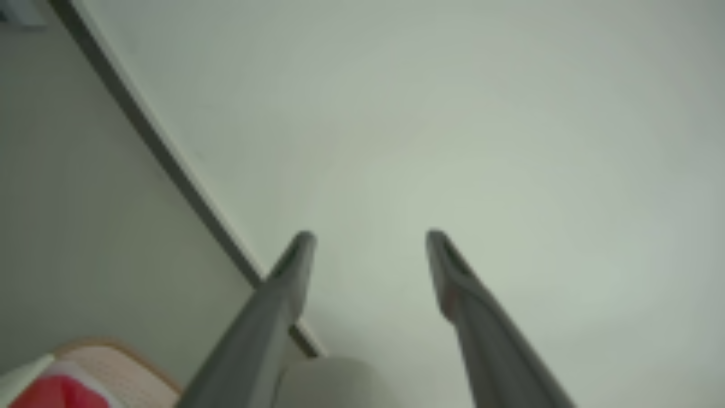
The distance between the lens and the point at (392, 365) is 0.998 meters.
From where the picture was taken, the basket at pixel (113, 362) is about 0.343 meters away.
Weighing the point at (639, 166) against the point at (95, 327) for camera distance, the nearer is the point at (95, 327).
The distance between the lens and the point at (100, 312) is 0.445 meters.
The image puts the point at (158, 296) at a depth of 0.556 meters.
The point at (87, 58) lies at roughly 0.533 meters from the camera.
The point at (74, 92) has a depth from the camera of 0.496 meters.
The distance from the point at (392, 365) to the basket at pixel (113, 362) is 0.861 meters.
